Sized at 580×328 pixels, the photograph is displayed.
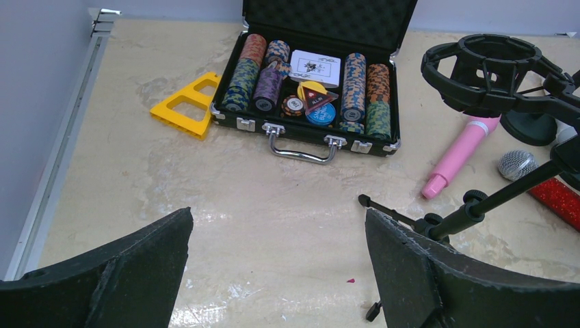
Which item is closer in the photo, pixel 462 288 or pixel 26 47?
pixel 462 288

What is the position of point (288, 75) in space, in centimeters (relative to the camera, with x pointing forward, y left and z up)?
(51.4, 1.0, 15.9)

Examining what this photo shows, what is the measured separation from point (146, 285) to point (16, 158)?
0.435 meters

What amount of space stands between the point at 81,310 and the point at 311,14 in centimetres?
56.9

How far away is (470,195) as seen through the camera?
0.276 m

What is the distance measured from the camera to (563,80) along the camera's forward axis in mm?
194

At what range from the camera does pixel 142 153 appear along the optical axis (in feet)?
1.424

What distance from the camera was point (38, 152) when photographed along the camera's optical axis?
425 mm

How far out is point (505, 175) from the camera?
479 millimetres

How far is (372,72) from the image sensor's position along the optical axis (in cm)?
52.5

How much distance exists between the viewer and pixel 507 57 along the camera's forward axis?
8.02 inches

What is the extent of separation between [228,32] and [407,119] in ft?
1.291

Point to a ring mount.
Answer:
(485, 72)

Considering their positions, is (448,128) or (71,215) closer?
(71,215)

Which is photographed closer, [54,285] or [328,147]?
[54,285]

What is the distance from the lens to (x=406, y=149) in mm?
496

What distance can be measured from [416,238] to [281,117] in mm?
403

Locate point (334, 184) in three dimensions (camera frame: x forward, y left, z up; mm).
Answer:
(446, -61, -28)
